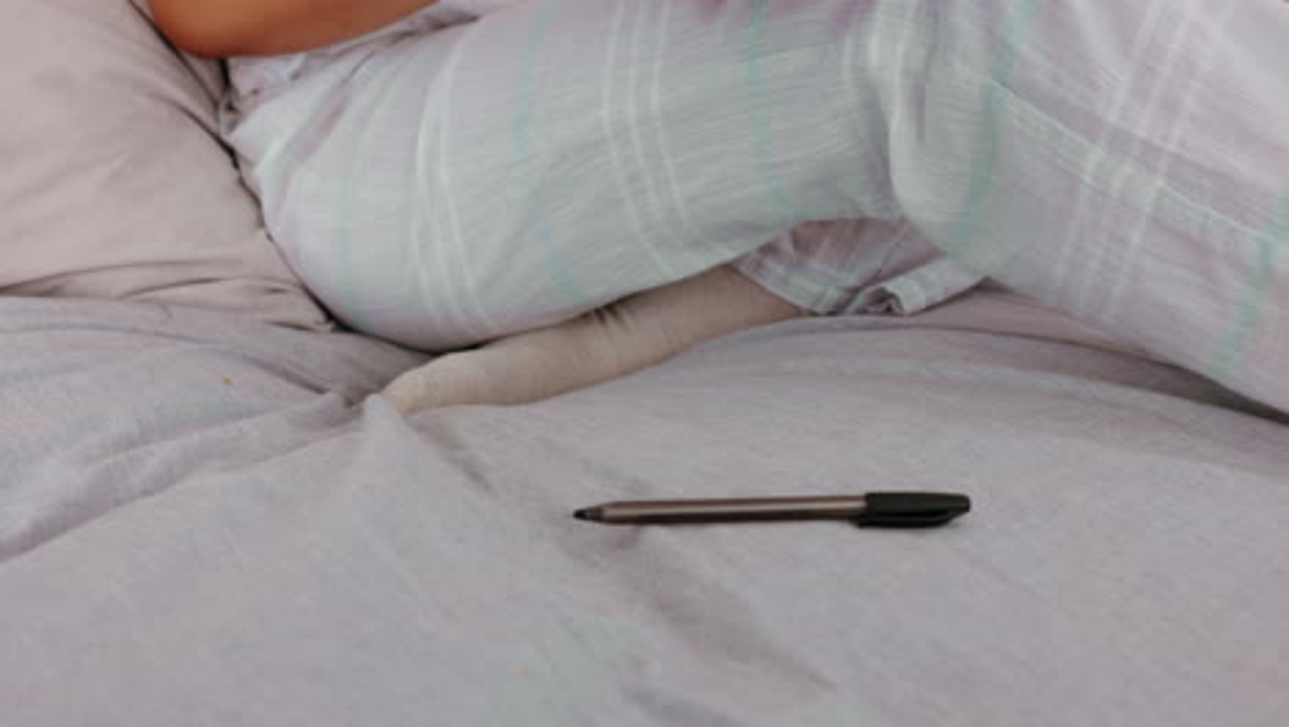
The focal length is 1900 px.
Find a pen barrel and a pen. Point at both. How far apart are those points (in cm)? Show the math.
Pen barrel: at (734, 510), depth ≈ 67.7 cm
Pen: at (789, 510), depth ≈ 67.9 cm
Difference across the image ≈ 2.0 cm
Depth difference = 67.9 − 67.7 = 0.2 cm
Distance = √(difference across the image² + depth difference²) = √(2.0² + 0.2²) = 2.0 cm
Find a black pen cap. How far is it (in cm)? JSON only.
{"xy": [913, 510], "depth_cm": 67.5}
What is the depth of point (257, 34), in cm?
93.2
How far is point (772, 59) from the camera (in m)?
0.783
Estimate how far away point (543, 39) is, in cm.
86.0
